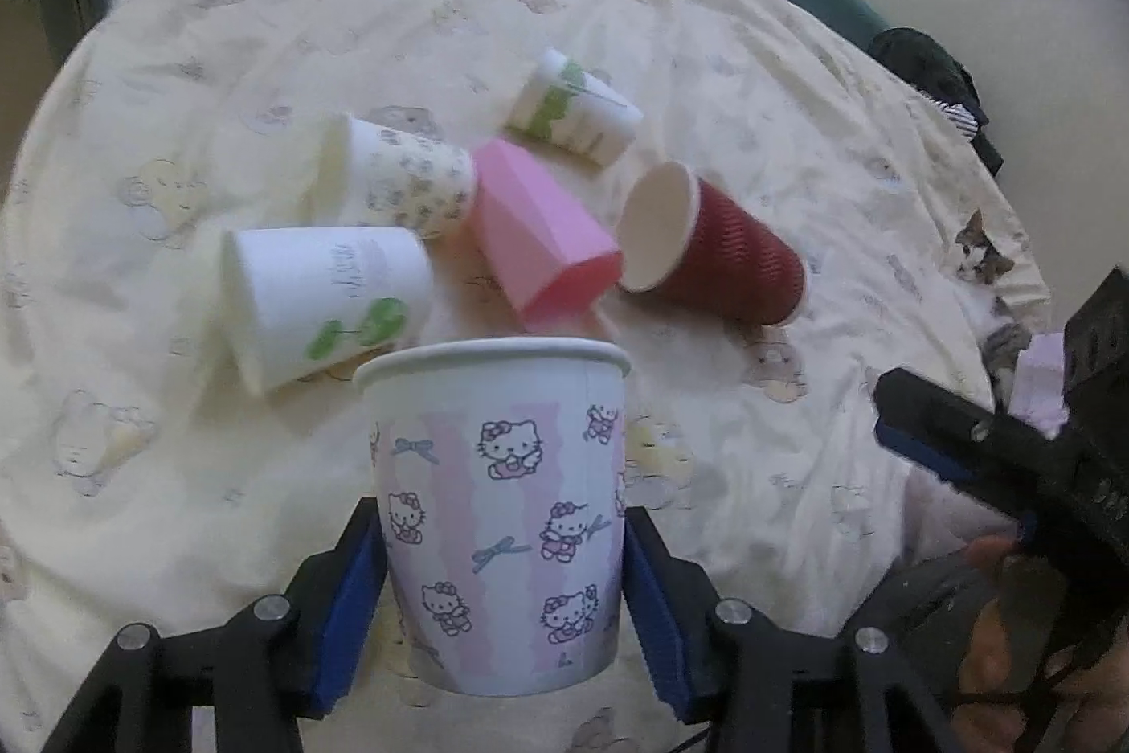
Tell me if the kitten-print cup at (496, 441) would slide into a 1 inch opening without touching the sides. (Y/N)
N
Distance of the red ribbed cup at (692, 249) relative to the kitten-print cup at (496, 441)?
8.1 inches
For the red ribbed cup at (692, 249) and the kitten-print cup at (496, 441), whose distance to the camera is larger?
The red ribbed cup sits farther back.
